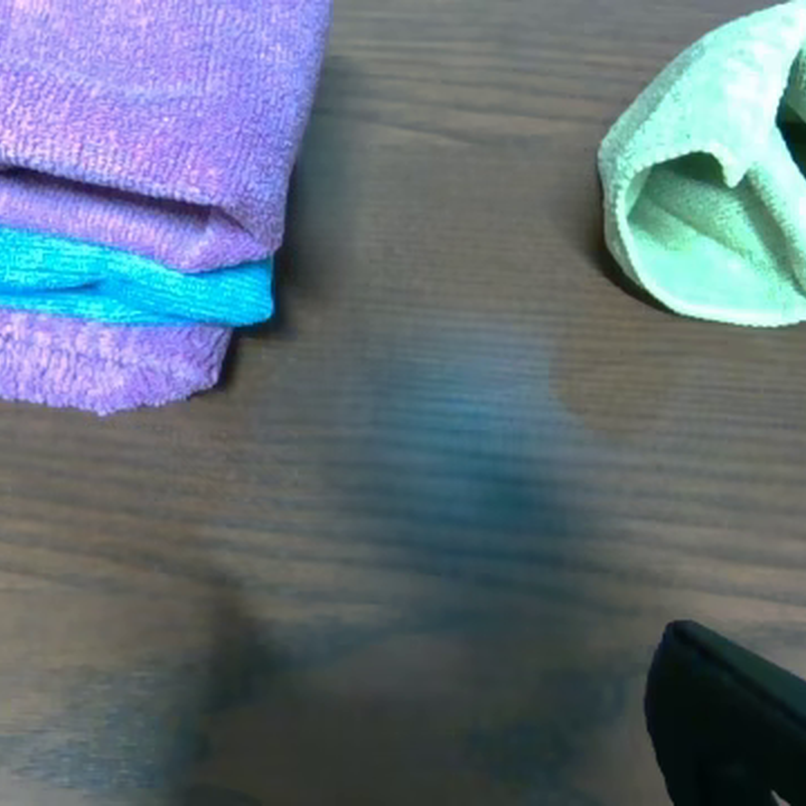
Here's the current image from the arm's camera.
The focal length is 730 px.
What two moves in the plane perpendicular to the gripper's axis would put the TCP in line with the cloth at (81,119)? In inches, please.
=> Left by 1.9 in, then up by 2.3 in.
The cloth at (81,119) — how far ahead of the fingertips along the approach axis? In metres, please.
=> Approximately 0.102 m.
